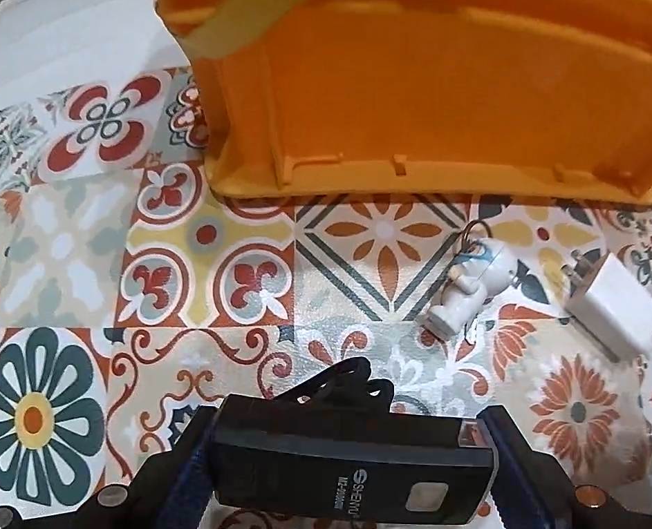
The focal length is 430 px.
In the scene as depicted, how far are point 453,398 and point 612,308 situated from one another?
0.092 m

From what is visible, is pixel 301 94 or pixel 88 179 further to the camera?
pixel 88 179

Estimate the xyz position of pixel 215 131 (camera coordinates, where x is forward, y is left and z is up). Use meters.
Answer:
(0.221, 0.061, 0.074)

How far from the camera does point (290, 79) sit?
156 mm

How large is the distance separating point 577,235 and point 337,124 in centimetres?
15.2

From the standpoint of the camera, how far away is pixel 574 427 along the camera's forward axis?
0.170 meters

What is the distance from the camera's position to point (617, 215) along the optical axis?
22.6 cm

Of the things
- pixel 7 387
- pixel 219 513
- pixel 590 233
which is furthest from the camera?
pixel 590 233

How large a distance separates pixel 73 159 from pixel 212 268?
0.462 feet

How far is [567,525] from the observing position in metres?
0.061

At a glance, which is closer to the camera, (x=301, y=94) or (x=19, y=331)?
(x=301, y=94)

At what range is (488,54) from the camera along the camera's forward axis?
14.0cm

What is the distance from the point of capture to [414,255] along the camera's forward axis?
0.690ft

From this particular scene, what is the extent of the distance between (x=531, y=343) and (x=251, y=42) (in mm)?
181

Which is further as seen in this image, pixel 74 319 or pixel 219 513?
pixel 74 319

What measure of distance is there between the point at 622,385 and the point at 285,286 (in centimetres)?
18.5

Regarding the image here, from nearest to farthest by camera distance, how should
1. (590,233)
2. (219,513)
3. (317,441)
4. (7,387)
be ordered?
(317,441) < (219,513) < (7,387) < (590,233)

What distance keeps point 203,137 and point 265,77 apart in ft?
0.360

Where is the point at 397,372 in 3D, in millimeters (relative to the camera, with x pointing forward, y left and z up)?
(184, -32, -48)

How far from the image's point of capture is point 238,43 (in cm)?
12.8

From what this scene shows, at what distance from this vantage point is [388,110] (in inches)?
7.09

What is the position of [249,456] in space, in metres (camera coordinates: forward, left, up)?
(0.092, 0.019, -0.045)

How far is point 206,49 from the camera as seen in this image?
0.437 feet
